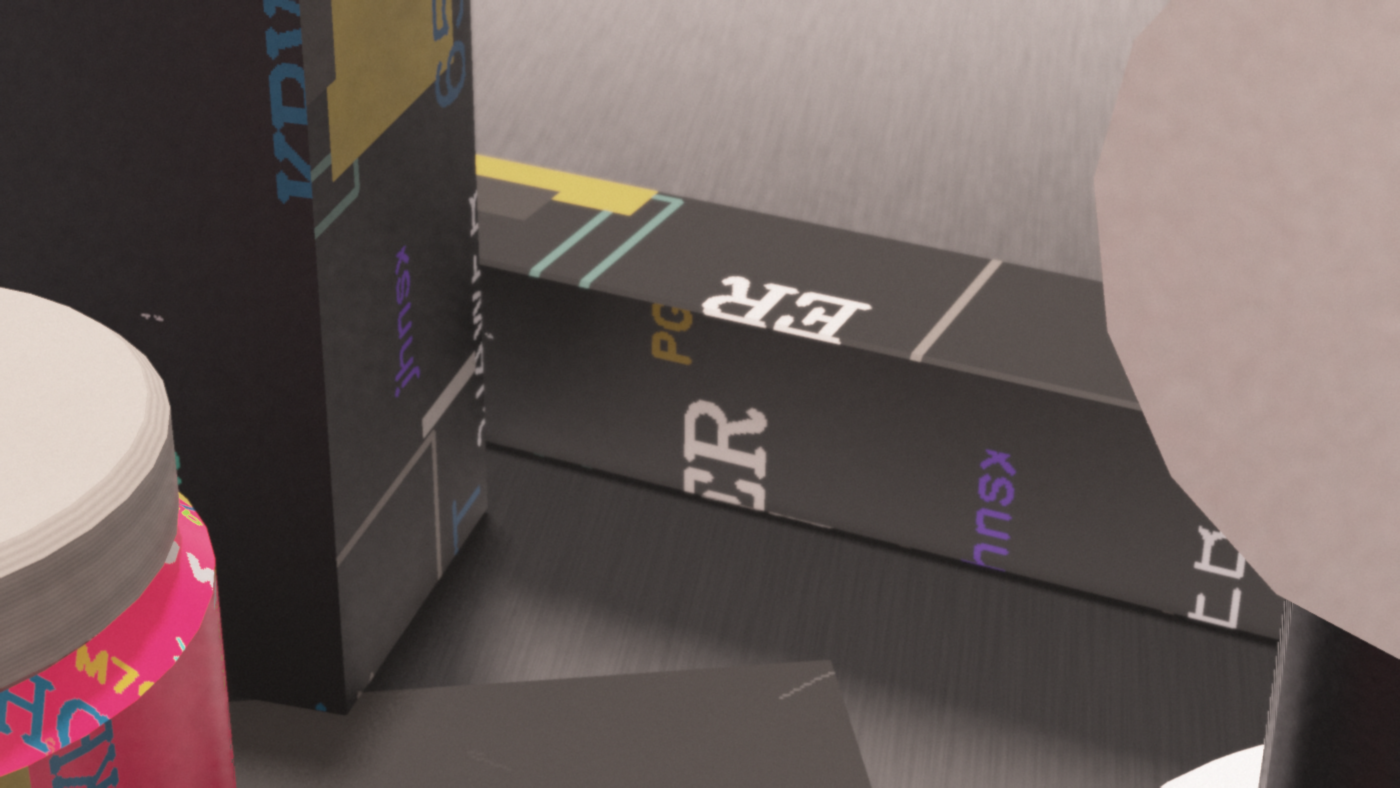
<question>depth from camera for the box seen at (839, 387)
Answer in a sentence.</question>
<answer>Its depth is about 16.8 inches.</answer>
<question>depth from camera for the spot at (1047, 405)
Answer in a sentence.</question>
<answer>Its depth is about 16.2 inches.</answer>
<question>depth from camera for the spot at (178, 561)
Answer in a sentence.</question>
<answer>Its depth is about 9.9 inches.</answer>
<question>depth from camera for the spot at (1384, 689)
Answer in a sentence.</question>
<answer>Its depth is about 10.1 inches.</answer>
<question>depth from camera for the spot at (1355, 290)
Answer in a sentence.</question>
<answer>Its depth is about 9.1 inches.</answer>
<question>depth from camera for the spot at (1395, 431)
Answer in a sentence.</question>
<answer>Its depth is about 9.1 inches.</answer>
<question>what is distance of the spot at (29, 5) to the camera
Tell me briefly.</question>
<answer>Depth: 13.6 inches.</answer>
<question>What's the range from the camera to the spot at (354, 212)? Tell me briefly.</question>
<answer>Estimated at 14.3 inches.</answer>
